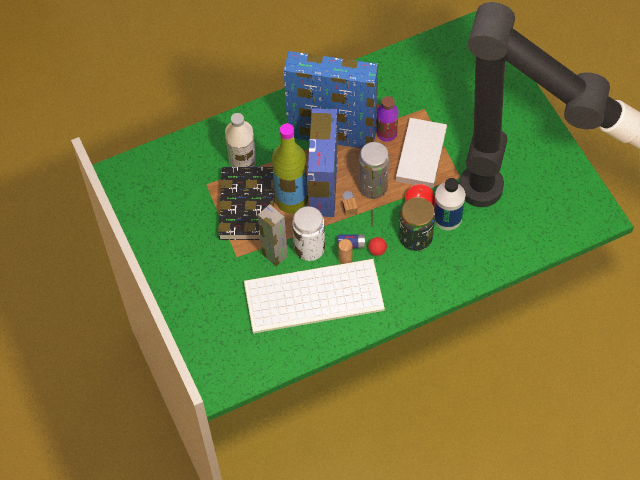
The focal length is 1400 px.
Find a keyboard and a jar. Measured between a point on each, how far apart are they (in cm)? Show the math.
Keyboard: at (313, 296), depth: about 316.4 cm
Jar: at (373, 170), depth: about 318.5 cm
Offset across the image: about 31.7 cm
Depth offset = 318.5 - 316.4 = 2.1 cm
Distance = sqrt(offset across the image^2 + depth offset^2) = sqrt(31.7^2 + 2.1^2) = 31.8 cm
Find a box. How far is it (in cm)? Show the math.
Location: (421, 152)
Opposite edges: (403, 148), (439, 156)
Apparent span = sqrt((439 - 403)^2 + (156 - 148)^2) = 37 px
Actual span: about 8.8 cm
Depth = focal length * actual span / apparent span = 1400 * 8.8 / 37 = 333.0 cm
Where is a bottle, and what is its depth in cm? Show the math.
Location: (240, 142)
Opposite edges: (226, 142), (253, 139)
Apparent span = sqrt((253 - 226)^2 + (142 - 139)^2) = 27 px
Actual span: about 6.2 cm
Depth = focal length * actual span / apparent span = 1400 * 6.2 / 27 = 321.5 cm
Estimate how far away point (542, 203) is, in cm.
328.9
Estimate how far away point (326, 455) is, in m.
3.974
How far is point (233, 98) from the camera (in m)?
4.570
